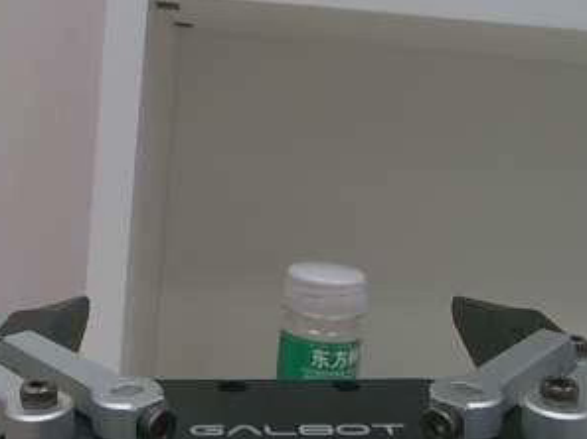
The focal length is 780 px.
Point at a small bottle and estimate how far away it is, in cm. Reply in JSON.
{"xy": [319, 323], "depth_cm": 36.8}
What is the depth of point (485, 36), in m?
0.401
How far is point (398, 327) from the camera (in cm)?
59.2
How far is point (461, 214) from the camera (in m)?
0.586
